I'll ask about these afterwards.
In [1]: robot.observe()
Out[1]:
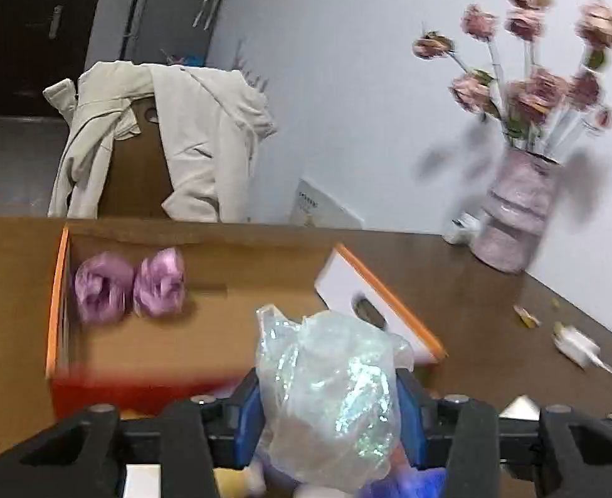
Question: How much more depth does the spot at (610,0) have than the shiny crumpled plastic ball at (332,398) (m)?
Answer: 0.572 meters

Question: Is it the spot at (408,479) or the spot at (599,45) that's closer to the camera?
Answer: the spot at (408,479)

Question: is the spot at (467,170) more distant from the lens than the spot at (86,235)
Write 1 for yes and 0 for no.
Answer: 1

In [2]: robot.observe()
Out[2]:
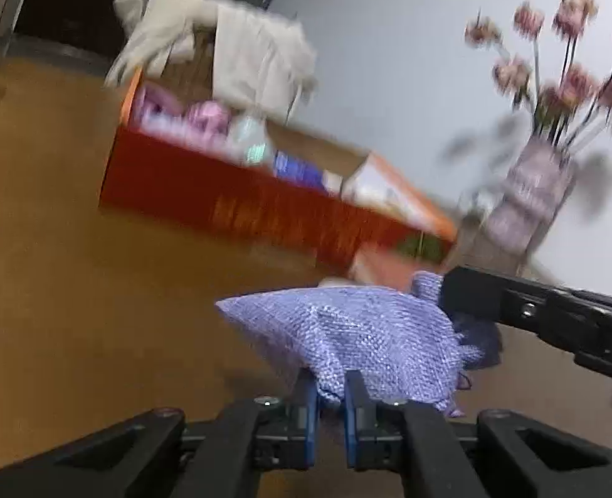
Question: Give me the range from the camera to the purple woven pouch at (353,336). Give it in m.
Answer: 0.162 meters

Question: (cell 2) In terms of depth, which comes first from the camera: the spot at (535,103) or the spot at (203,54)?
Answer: the spot at (535,103)

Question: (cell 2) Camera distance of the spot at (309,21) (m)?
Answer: 2.252 meters

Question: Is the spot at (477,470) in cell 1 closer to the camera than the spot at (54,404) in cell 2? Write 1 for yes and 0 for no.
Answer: 1

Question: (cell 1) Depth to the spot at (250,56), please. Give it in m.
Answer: 2.279 meters

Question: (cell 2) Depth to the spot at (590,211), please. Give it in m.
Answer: 0.854 meters

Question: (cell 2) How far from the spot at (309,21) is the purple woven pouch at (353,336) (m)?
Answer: 2.417 meters

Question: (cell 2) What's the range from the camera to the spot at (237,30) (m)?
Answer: 1.149 meters

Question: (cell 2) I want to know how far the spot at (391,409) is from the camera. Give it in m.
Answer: 0.103 meters

